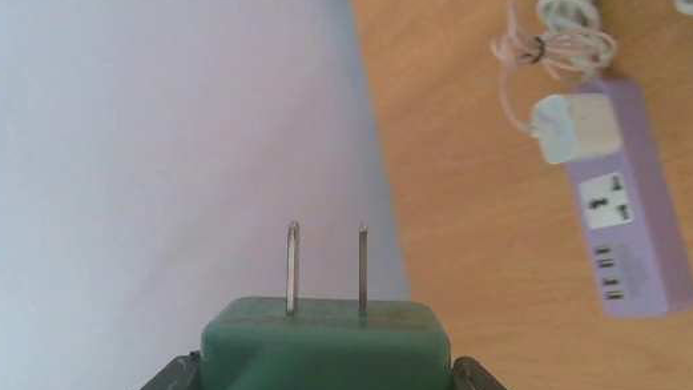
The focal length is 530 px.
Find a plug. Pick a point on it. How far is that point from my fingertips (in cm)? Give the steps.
Where the fingertips would meet: pixel (325, 386), depth: about 9.5 cm
Plug: pixel (575, 125), depth: about 32.2 cm
Forward = object depth - fingertip depth = 32.2 - 9.5 = 22.7 cm
Right of the fingertips: about 15.6 cm
Down from the fingertips: about -8.0 cm
Straight-line distance = sqrt(forward^2 + right^2 + down^2) = sqrt(22.7^2 + 15.6^2 + (-8.0)^2) = 28.7 cm
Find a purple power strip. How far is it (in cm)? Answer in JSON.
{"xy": [635, 241], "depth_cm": 33.5}
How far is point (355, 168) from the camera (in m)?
0.728
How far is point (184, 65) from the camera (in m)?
0.672
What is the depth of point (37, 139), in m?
0.588
